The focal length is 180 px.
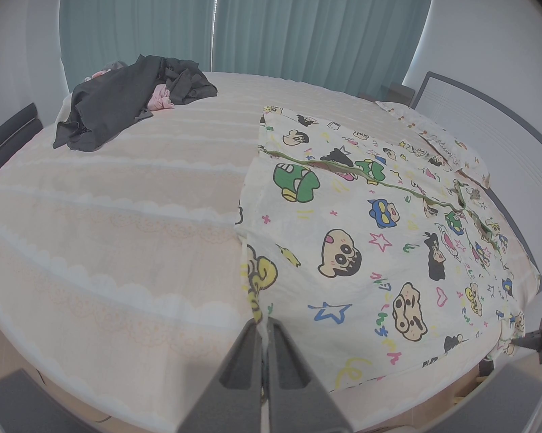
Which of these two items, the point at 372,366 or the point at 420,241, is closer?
the point at 372,366

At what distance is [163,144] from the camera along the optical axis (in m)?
0.222

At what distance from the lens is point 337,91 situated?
132.8 centimetres

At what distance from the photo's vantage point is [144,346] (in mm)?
71

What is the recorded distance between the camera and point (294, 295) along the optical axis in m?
0.100

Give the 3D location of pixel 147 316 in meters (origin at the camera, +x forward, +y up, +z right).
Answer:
(0.083, -0.061, -0.076)

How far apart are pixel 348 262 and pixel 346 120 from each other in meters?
0.478

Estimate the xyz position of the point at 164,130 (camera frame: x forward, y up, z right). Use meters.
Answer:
(0.256, 0.152, -0.181)

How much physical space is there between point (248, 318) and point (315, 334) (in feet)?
0.134

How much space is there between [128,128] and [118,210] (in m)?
0.239

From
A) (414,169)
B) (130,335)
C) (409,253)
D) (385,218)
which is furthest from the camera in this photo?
(414,169)

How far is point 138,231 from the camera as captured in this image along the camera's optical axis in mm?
120

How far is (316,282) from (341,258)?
38 mm

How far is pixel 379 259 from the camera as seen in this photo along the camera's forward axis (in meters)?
0.139

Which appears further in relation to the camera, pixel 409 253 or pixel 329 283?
pixel 409 253

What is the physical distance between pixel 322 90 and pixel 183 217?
1100mm

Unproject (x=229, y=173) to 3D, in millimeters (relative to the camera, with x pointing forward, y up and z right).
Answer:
(190, 48, -46)

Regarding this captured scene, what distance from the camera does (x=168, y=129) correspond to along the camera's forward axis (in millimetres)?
260

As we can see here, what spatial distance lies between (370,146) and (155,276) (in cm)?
41.2

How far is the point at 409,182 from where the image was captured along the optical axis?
0.245 metres

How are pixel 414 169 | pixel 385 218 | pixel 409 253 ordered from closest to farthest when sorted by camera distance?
pixel 409 253
pixel 385 218
pixel 414 169

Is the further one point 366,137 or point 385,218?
point 366,137

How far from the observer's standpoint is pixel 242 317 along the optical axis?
3.73 inches
